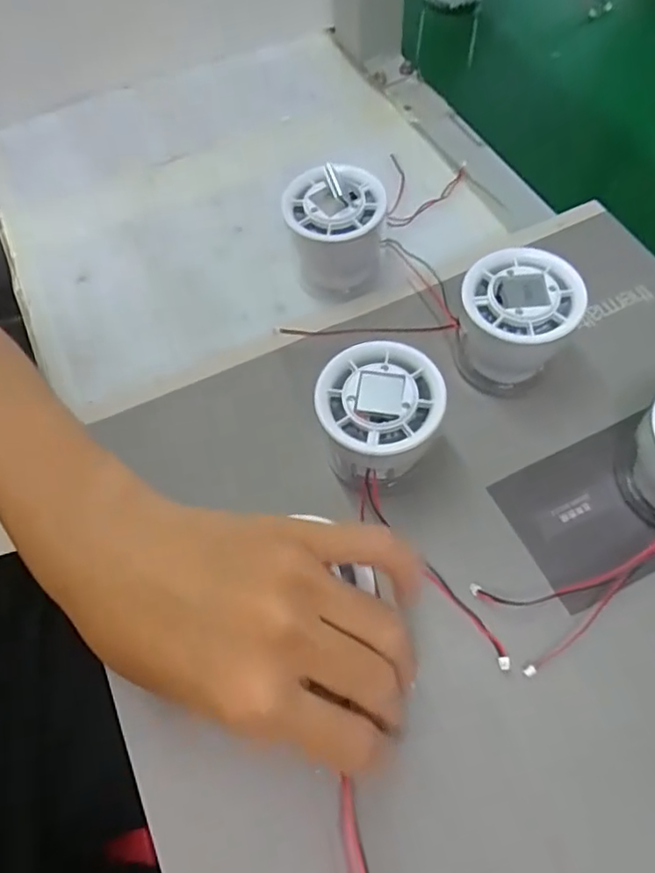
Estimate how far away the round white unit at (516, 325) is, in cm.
31.5
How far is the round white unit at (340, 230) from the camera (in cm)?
35.4
